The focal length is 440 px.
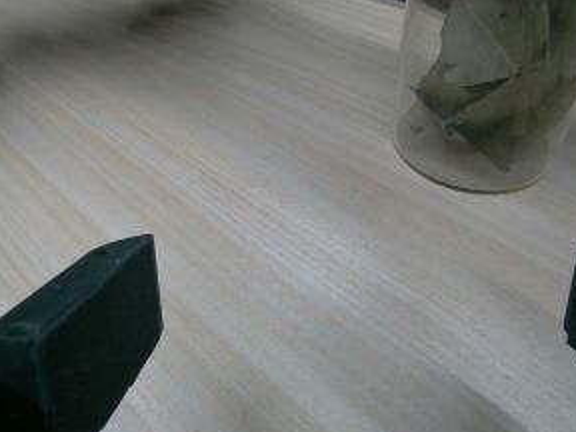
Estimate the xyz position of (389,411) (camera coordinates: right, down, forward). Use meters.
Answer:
(0.026, 0.050, 0.109)

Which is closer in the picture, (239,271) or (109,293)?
(109,293)

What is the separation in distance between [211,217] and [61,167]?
0.073m

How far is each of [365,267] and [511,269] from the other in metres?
0.046

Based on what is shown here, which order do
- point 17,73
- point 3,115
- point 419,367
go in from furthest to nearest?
point 17,73
point 3,115
point 419,367

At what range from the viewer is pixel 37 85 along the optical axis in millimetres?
228

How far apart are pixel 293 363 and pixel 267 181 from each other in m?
0.073

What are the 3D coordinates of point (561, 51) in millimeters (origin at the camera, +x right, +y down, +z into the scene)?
(76, -46, 116)

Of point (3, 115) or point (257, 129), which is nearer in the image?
point (257, 129)

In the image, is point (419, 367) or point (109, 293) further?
point (419, 367)

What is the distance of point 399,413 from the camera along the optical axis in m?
0.108

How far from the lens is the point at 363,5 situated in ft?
0.855

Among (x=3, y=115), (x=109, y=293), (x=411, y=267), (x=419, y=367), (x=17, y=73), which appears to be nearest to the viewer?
(x=109, y=293)

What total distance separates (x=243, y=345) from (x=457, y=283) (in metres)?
0.068

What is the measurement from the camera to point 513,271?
0.132 m

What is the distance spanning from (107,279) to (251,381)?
0.209 ft

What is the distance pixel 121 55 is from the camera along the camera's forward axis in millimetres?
243

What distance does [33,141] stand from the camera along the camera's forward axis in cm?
19.7

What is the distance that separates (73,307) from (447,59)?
12.0 cm

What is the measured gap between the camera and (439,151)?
0.151m

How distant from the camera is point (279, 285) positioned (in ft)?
0.450

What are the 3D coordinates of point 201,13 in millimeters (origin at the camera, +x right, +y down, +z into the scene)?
(-52, -123, 269)

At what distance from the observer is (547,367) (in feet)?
0.366
